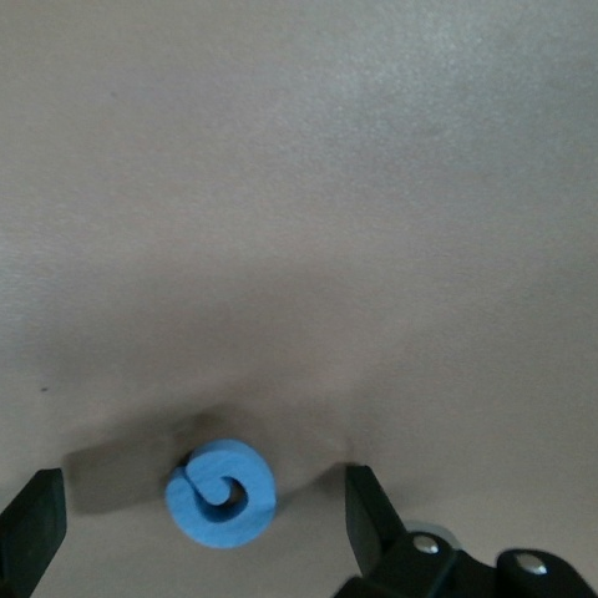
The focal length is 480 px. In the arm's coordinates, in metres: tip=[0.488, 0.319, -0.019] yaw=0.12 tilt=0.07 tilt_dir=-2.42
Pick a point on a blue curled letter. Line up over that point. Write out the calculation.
Blue curled letter: pixel (221, 492)
Going straight down, the gripper lands at: (205, 476)
Error right in the image: about 0.007 m
Error up in the image: about 0.004 m
Image right, in the arm's axes = (cos(yaw), sin(yaw)) = (cos(0.12), sin(0.12)) = (0.993, 0.120)
Image up, in the arm's axes = (-sin(yaw), cos(yaw)) = (-0.120, 0.993)
Move = error right * image right + error up * image up = 0.007 * (0.993, 0.120) + 0.004 * (-0.120, 0.993) = (0.006, 0.005) m
Goal = tip + move = (0.488, 0.319) + (0.006, 0.005) = (0.494, 0.324) m
Distance to move = sqrt(0.006^2 + 0.005^2) = 0.008 m
Lined up to begin with (within 0.02 m)? 0.008 < 0.02, so yes
